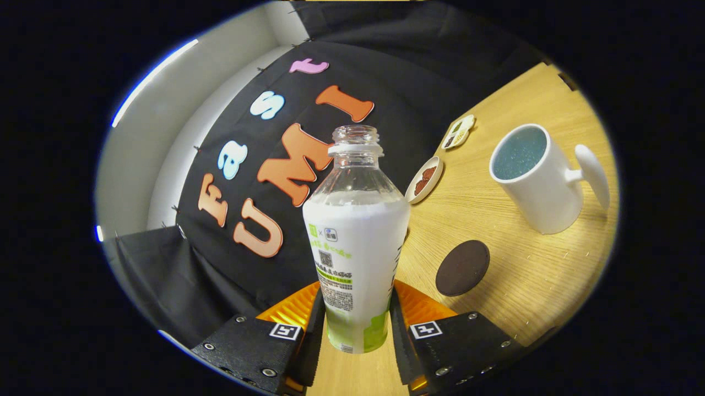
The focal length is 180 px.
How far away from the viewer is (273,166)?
734 millimetres

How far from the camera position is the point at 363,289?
0.296 feet

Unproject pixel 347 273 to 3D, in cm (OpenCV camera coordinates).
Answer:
(-0.5, 4.0, 8.7)

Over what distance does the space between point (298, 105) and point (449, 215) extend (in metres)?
0.84

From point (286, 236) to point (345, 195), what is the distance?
0.77 metres

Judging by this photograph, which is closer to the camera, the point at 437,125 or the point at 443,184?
the point at 443,184

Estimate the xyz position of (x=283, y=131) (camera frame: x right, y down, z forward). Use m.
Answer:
(-0.342, -0.397, 0.730)

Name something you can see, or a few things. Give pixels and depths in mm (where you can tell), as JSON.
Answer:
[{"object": "white cup", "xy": [537, 181]}, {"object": "uncapped bottle", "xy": [355, 247], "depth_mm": 81}, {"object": "dark round coaster", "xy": [462, 268]}]

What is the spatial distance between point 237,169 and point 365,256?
95.4 centimetres

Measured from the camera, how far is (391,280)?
0.10 metres

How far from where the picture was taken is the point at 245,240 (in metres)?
0.78

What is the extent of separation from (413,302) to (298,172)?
2.384 feet

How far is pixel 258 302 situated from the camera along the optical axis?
72.6cm

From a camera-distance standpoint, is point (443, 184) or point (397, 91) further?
point (397, 91)

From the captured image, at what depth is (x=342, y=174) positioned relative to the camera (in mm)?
92

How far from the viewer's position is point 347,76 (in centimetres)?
70.8

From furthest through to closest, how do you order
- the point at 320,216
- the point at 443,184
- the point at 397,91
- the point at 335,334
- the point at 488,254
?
the point at 397,91 > the point at 443,184 > the point at 488,254 > the point at 335,334 > the point at 320,216

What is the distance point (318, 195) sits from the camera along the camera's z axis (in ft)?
0.29
